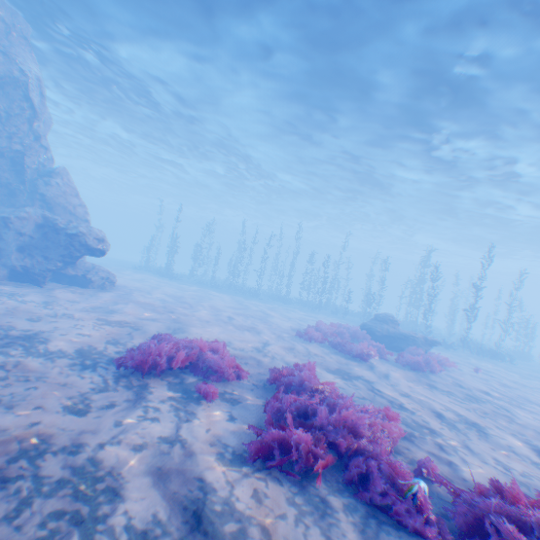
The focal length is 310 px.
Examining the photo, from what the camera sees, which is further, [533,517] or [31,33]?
[31,33]

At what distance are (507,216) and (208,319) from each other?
1211 inches

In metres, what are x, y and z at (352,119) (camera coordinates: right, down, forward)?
(4.96, -8.97, 19.14)

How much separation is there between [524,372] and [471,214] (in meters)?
17.8

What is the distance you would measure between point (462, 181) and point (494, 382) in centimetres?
1672

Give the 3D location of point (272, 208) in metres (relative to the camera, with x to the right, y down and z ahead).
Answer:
(0.46, -9.53, 49.81)

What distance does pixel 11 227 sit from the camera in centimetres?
1321

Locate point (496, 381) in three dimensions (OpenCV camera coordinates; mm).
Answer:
(10313, 5127, 13870)

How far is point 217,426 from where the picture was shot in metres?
4.96

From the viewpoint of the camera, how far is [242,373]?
7422 mm

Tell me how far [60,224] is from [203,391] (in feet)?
39.3

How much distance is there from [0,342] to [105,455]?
4.73m

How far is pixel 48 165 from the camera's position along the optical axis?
17402mm

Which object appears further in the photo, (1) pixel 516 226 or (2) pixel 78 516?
(1) pixel 516 226

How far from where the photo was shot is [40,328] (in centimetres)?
797

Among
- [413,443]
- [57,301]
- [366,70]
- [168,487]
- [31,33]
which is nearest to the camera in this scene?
[168,487]

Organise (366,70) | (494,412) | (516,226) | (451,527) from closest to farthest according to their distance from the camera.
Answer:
1. (451,527)
2. (494,412)
3. (366,70)
4. (516,226)

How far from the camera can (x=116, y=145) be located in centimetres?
3488

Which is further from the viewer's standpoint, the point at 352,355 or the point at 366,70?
the point at 366,70

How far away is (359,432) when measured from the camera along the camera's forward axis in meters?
4.89

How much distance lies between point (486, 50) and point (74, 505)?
1746 cm

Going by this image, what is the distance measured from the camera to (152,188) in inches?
2165

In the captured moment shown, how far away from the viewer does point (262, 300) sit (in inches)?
1154
